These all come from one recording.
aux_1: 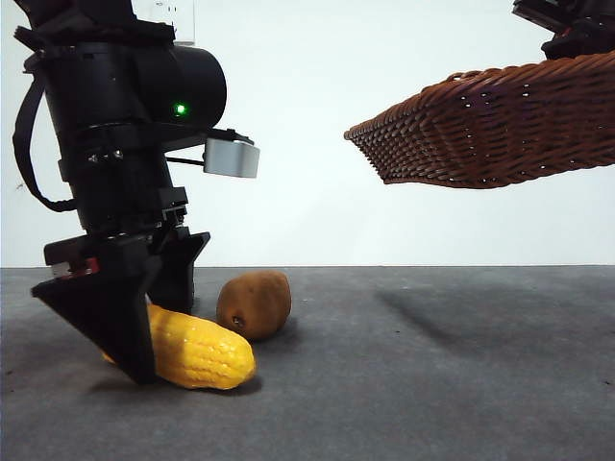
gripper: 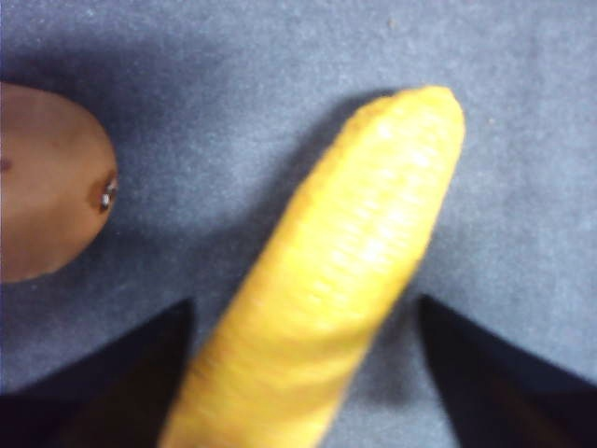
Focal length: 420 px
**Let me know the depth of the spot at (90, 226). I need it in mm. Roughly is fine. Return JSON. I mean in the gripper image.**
{"answer_mm": 118}

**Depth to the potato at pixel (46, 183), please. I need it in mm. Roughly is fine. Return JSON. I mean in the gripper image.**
{"answer_mm": 104}

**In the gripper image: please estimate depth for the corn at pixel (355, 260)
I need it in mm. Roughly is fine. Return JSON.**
{"answer_mm": 105}

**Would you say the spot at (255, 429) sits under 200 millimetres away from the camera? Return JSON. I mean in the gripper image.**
{"answer": true}

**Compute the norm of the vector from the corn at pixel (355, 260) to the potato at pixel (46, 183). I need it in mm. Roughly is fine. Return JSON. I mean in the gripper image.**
{"answer_mm": 78}

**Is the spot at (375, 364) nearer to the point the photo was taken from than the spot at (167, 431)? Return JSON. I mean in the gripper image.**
{"answer": false}

